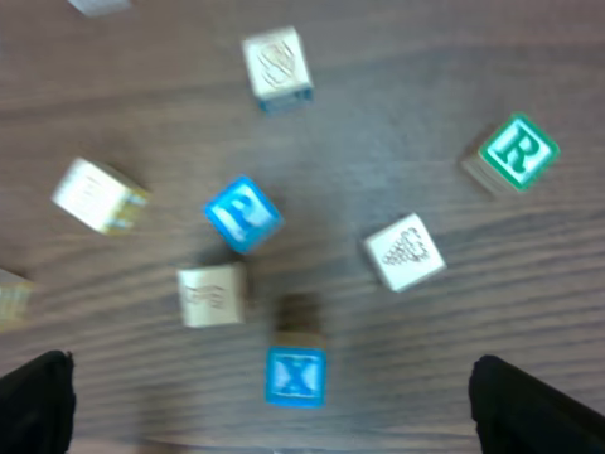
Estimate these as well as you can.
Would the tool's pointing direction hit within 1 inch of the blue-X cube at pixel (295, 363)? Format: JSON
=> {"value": false}
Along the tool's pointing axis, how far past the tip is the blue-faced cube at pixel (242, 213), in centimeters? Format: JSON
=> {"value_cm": 12.3}
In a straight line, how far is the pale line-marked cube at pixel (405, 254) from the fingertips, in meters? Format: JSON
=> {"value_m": 0.129}
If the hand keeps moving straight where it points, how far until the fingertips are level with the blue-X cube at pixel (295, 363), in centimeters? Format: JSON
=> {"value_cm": 9.0}
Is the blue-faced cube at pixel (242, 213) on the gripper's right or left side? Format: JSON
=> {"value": "left"}
